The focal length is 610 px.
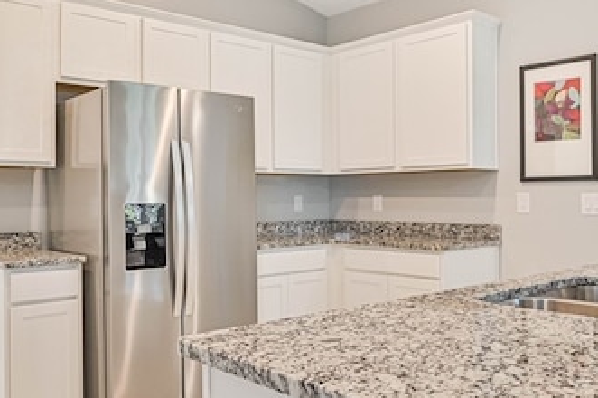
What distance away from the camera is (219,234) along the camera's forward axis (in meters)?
3.27

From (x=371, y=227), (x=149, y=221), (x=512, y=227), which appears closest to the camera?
(x=149, y=221)

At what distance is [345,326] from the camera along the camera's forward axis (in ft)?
4.17

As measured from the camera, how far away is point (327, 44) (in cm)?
500

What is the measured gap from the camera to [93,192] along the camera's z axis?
289cm

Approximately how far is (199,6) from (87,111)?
4.95 ft

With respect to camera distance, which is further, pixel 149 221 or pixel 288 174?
pixel 288 174

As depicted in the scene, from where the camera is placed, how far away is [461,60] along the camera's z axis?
3897 mm

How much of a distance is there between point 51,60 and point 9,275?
1158mm

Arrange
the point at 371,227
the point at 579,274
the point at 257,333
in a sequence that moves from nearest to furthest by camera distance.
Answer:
the point at 257,333 → the point at 579,274 → the point at 371,227

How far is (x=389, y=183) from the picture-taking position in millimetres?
4607

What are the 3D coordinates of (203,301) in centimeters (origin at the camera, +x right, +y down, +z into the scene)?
(-51, 54, 318)

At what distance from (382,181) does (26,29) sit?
269 cm

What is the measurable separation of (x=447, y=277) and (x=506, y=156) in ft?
2.99

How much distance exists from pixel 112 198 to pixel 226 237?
0.72m

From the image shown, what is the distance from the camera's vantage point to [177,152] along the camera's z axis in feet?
10.0

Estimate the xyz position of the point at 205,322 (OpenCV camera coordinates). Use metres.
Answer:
(-0.50, 0.65, 3.19)

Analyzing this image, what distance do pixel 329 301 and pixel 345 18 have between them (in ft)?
7.23

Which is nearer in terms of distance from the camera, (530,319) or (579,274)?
(530,319)

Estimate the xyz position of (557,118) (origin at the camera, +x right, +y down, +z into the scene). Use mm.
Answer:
(1490, -468, 3814)

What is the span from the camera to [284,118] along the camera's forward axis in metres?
4.25

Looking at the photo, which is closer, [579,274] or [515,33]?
[579,274]

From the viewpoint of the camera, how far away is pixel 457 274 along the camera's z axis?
376cm
